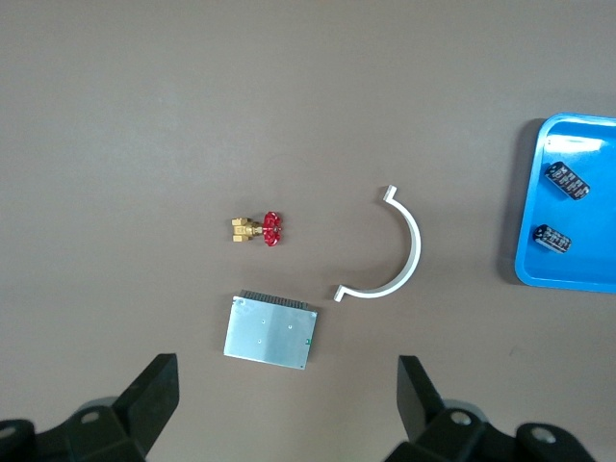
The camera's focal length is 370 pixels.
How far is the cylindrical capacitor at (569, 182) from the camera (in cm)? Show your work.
Actual size ~ 6.8 cm
Opposite edges: (551, 166), (584, 195)
Size in pixels = sqrt((584 - 551)**2 + (195 - 166)**2) = 44 px
Depth = focal length * actual size / size in pixels = 370 * 6.8 / 44 = 57.2 cm
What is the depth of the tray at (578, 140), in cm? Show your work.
Actual size ~ 26.6 cm
Opposite edges: (565, 114), (565, 288)
Size in pixels = 288 - 114 = 174 px
Depth = focal length * actual size / size in pixels = 370 * 26.6 / 174 = 56.6 cm
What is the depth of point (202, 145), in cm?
56.8
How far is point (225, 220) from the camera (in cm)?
58.6
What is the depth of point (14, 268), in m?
0.590
